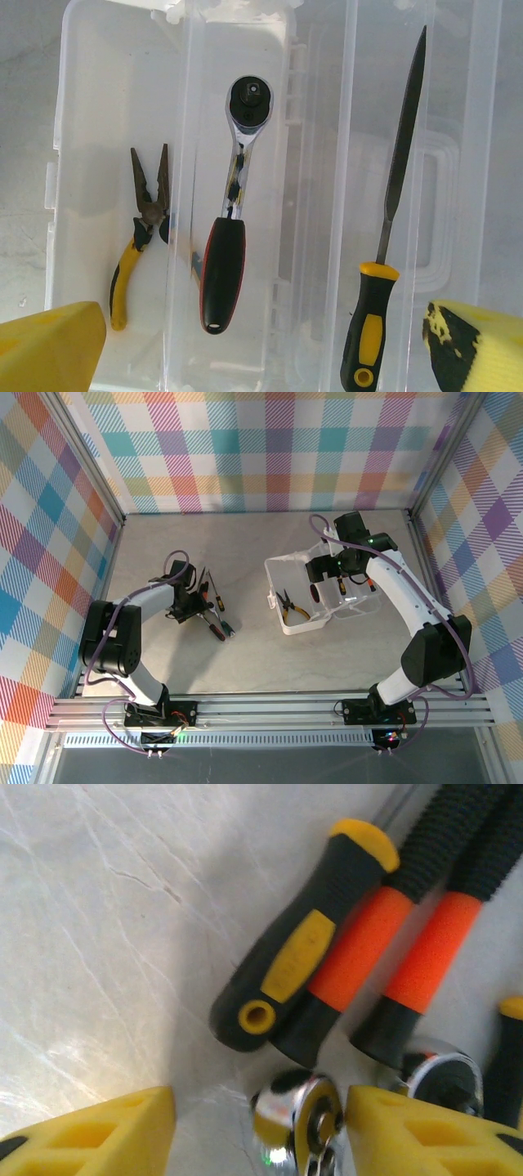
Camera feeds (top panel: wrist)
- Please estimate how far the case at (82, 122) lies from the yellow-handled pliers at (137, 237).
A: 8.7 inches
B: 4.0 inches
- B: 4.0 inches
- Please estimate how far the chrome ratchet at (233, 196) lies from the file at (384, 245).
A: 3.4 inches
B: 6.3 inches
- A: 3.4 inches
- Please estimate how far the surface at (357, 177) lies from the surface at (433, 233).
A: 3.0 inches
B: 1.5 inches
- A: 3.0 inches
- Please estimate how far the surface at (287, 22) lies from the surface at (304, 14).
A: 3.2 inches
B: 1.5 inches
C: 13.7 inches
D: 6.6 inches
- A: 3.2 inches
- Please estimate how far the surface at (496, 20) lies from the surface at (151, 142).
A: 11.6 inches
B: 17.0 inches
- A: 11.6 inches
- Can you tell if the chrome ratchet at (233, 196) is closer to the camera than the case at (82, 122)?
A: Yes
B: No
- A: Yes
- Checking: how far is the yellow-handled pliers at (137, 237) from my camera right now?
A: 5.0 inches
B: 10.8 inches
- B: 10.8 inches
